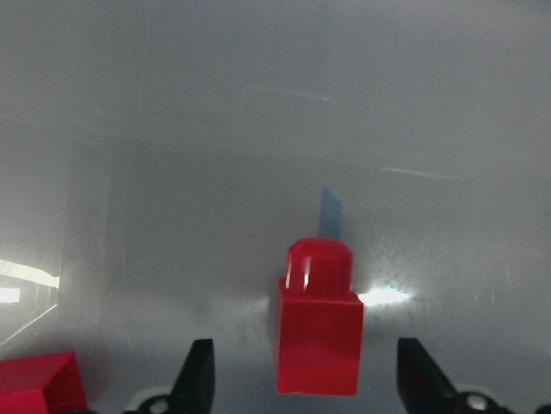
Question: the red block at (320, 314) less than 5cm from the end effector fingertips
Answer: yes

